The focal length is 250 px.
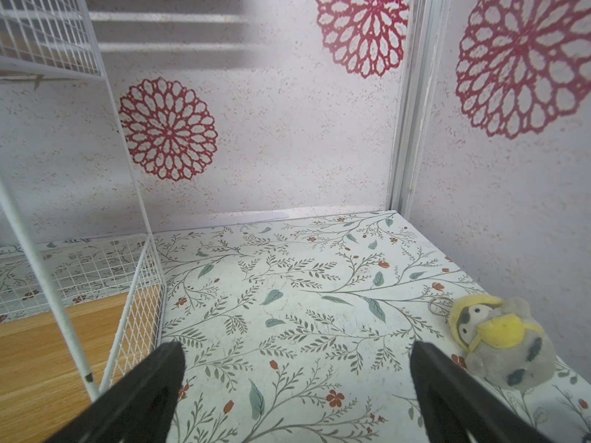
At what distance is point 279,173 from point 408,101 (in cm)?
28.4

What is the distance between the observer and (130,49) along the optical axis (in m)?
0.400

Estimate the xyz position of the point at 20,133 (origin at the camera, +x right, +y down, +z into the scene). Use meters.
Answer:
(-0.468, -0.140, 0.419)

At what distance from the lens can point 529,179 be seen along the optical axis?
297 millimetres

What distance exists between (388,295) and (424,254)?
4.62 inches

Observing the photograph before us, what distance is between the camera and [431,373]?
8.4 cm

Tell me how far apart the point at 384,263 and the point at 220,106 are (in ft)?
1.252

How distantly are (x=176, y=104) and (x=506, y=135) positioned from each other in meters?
0.512

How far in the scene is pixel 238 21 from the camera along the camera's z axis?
0.403 metres

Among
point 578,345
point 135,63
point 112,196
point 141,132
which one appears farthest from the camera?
point 112,196

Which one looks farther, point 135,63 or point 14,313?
point 135,63

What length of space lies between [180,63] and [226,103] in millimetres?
91

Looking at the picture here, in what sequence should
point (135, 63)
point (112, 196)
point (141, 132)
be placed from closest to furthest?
point (135, 63) → point (141, 132) → point (112, 196)

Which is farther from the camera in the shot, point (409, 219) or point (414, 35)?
point (409, 219)

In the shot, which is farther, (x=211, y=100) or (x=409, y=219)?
(x=409, y=219)

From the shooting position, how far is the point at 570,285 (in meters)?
0.266

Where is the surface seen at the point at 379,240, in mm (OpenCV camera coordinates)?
(145, 31, 431)

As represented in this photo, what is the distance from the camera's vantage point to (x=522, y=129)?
0.298 meters

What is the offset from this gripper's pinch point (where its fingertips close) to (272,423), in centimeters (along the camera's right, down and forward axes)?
(-2.0, 10.5, 10.9)

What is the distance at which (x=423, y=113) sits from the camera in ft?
1.514

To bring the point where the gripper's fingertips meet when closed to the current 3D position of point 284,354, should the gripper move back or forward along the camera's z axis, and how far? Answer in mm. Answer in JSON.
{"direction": "forward", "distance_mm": 159}

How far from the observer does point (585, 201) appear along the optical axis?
9.73 inches

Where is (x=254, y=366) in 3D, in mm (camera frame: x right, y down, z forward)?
(-40, 132, 245)

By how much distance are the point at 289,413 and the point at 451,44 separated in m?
0.522

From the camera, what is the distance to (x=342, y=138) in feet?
1.665

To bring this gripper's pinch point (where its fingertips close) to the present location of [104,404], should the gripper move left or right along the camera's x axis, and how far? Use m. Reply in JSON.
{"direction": "left", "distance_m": 0.050}

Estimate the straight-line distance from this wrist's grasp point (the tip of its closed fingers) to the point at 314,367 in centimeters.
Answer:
17.0
